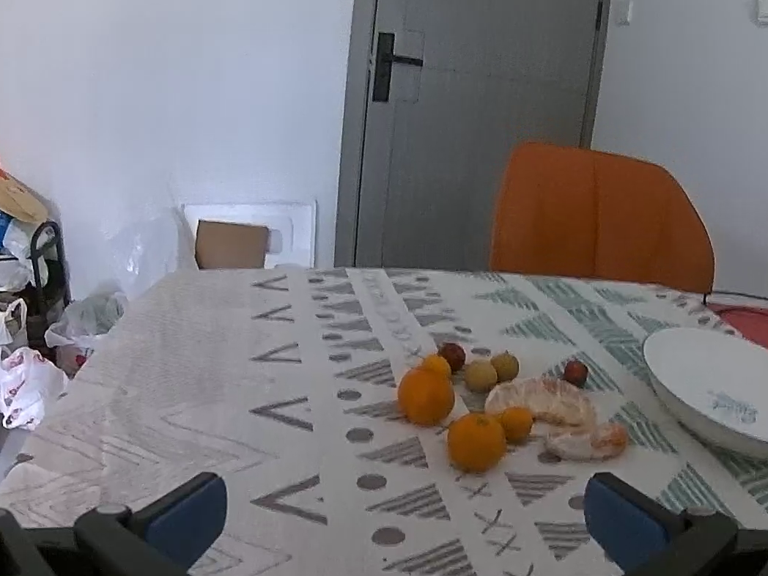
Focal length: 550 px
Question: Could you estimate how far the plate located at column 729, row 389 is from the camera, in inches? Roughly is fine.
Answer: 18 in

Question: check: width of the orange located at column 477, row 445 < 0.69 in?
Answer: nope

